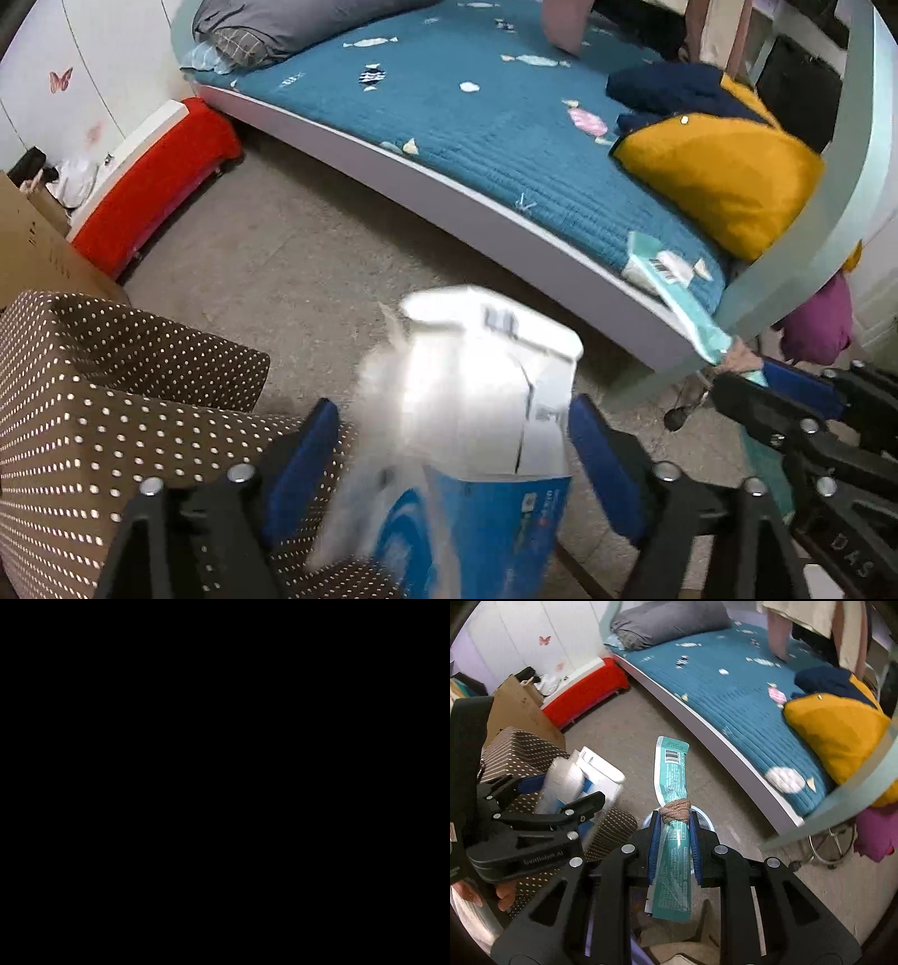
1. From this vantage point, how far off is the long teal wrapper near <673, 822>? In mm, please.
113 mm
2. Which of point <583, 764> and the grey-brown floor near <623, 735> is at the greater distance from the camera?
the grey-brown floor near <623, 735>
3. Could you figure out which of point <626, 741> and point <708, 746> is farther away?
point <626, 741>
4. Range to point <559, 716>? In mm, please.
1212 mm
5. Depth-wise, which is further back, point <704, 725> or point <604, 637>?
point <604, 637>
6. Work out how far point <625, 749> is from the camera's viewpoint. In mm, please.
1089 mm
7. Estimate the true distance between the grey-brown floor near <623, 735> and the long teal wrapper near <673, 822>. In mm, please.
1140 mm
